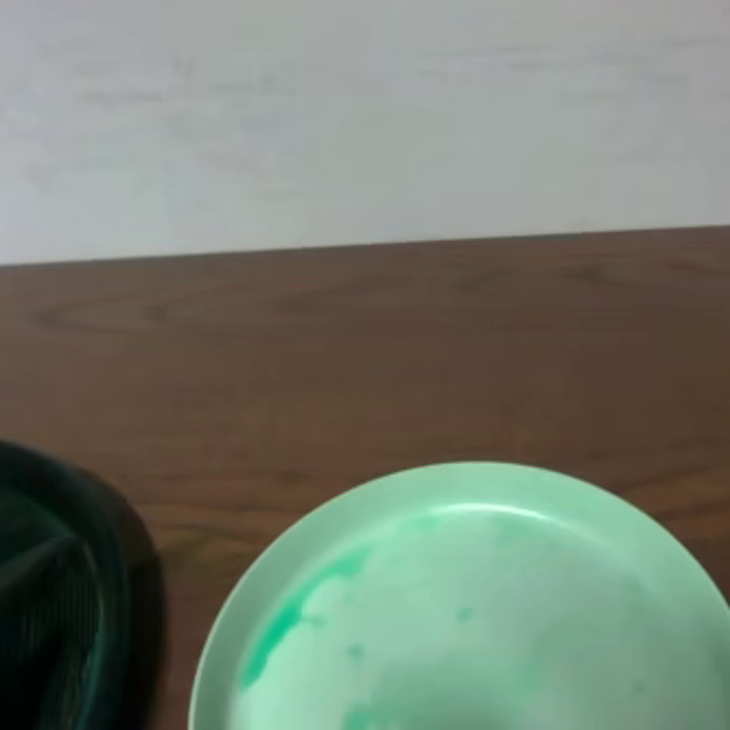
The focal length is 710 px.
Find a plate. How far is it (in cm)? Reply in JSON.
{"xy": [477, 599], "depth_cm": 28.1}
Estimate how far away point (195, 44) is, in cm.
54.4
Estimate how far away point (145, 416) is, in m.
0.425
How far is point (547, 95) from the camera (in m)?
0.558
